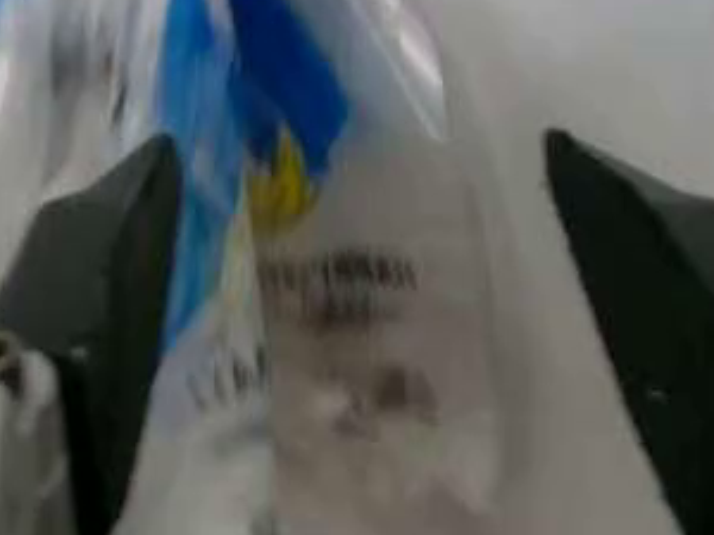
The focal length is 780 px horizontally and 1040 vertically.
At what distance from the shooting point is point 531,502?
0.566 m

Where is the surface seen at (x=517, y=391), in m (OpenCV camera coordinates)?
(0.106, 0.061, 0.538)

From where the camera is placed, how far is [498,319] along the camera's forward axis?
52.3 centimetres

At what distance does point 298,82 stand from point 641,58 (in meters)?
0.193

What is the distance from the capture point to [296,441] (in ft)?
1.876

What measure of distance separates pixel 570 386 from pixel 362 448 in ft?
0.473

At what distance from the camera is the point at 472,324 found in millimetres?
465

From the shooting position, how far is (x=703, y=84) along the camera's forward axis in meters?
0.437

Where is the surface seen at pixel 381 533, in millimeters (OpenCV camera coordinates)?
(18, 153, 617)

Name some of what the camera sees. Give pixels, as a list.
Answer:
- bag (220, 82)

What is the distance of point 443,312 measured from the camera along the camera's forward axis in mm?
475

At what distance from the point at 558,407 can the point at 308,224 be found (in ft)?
0.625

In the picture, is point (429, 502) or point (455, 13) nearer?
point (455, 13)

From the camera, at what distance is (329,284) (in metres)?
0.509

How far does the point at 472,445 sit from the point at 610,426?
99 mm

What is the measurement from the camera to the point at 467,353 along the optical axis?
475mm
